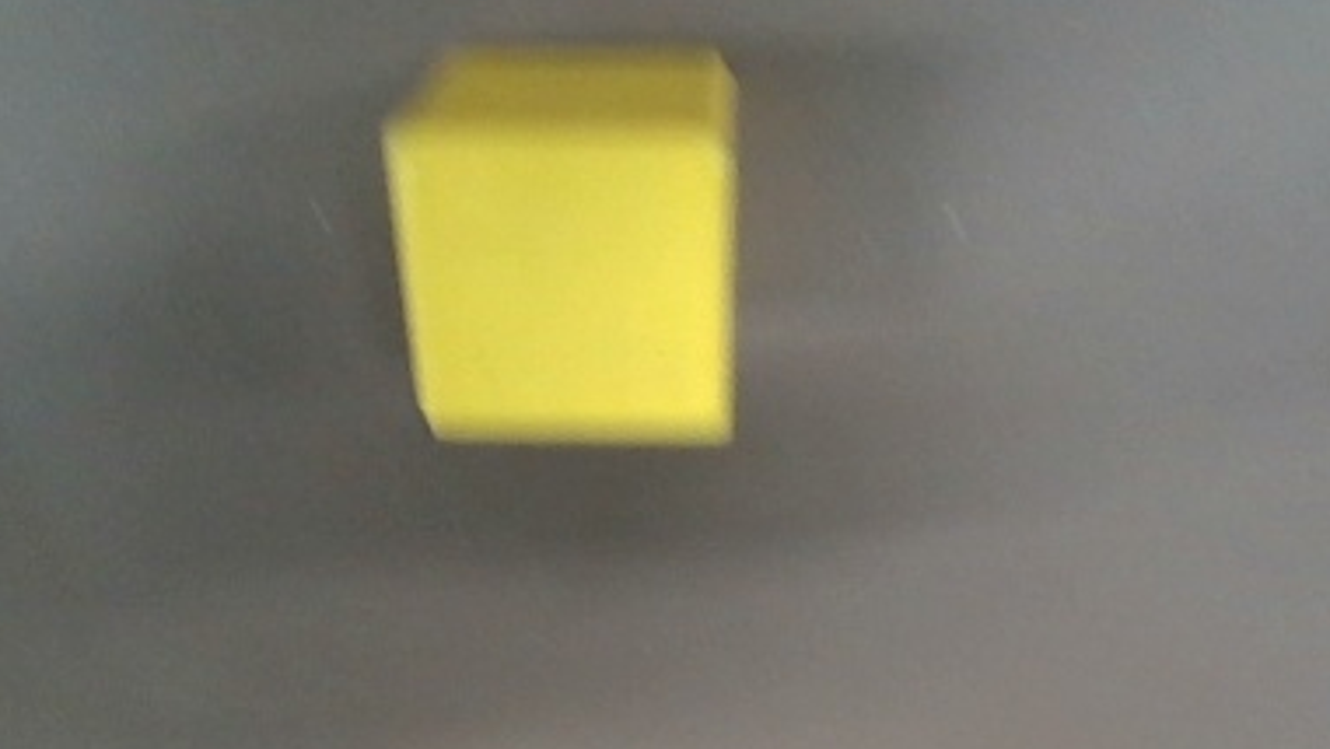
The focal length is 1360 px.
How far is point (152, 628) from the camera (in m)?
0.31
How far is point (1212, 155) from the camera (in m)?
0.25
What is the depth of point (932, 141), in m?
0.25
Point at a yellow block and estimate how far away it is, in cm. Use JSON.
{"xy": [558, 173], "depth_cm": 20.6}
